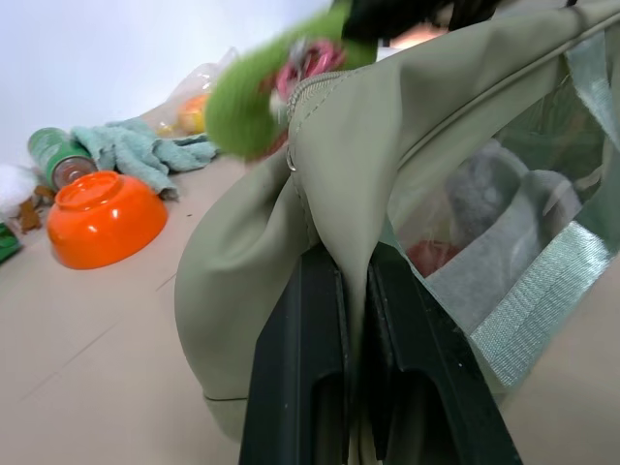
Query: Which object has the greater depth, the surface at (52, 163) or the surface at (360, 111)?
Result: The surface at (52, 163)
Query: The surface at (135, 180) — depth?
Result: 14.7 inches
Query: Tell me the distance between the camera and the surface at (219, 308).
Result: 4.2 inches
Query: Estimate the camera's range to the surface at (492, 45).
Result: 4.7 inches
Query: How far does the surface at (52, 163) sit from the surface at (360, 111)?
Result: 17.4 inches
